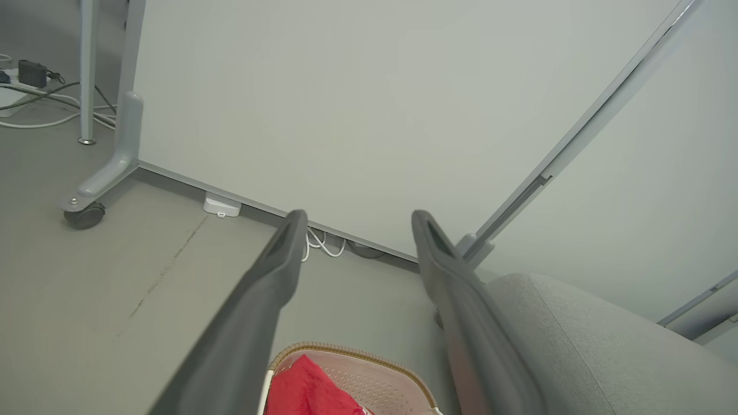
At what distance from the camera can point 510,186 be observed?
2.604 ft

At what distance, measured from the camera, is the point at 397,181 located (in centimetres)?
76.1

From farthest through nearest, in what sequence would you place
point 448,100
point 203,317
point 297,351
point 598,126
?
1. point 598,126
2. point 448,100
3. point 203,317
4. point 297,351

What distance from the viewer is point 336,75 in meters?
0.603

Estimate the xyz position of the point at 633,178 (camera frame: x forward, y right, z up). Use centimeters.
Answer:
(78.7, 77.0, 6.1)

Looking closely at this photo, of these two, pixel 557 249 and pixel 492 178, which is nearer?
pixel 492 178

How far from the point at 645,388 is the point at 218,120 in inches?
37.29

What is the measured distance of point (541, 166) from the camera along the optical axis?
762mm

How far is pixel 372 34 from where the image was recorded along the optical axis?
56.5cm

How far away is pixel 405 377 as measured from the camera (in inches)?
18.94

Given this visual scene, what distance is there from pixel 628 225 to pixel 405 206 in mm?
749

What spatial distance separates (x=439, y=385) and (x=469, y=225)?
44.2 centimetres

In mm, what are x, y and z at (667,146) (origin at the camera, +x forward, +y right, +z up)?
(731, 820, 147)

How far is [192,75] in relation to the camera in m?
0.582

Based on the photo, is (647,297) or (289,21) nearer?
(289,21)

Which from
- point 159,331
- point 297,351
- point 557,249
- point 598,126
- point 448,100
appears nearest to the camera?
point 297,351

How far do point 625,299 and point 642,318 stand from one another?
57.5 cm

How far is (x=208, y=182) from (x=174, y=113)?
18.2 centimetres

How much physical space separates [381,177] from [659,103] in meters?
0.725

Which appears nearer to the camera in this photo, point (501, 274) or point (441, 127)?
point (441, 127)

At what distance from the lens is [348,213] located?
807mm

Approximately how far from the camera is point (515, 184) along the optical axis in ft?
2.593

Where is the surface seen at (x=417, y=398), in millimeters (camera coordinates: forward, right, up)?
(473, 82, -343)
